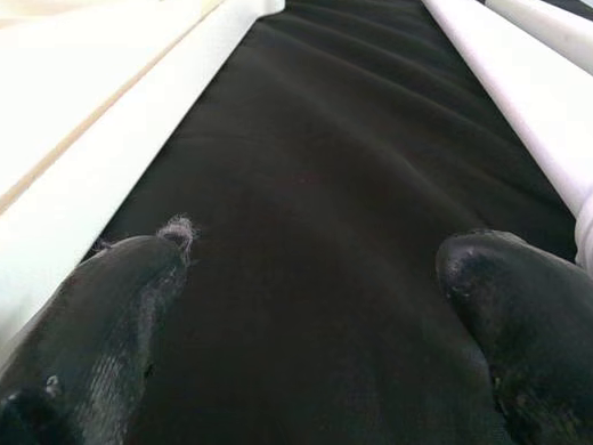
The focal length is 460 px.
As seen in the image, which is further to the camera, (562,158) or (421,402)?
(562,158)

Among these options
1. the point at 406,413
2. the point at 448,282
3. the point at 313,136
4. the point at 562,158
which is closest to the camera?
the point at 448,282

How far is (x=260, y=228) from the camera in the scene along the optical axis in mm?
184

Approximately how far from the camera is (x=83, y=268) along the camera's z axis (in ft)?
0.254

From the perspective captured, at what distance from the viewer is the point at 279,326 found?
147 millimetres

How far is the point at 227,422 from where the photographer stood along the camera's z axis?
0.121 meters

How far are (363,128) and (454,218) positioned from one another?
3.15 inches

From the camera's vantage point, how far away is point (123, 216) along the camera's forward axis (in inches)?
7.19

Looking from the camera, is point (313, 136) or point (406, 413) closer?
point (406, 413)

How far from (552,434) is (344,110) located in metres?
0.210

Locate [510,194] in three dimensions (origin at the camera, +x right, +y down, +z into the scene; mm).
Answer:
(87, -12, 193)

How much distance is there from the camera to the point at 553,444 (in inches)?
2.66

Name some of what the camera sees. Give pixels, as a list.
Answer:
- table rail [82, 167]
- loose leg [526, 87]

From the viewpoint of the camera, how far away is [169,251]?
0.285 feet

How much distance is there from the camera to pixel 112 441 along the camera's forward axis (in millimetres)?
63

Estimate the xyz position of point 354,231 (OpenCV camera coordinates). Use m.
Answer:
(0.022, 0.003, 0.181)

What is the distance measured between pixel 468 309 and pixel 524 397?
19 mm

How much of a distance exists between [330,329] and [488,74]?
178 millimetres
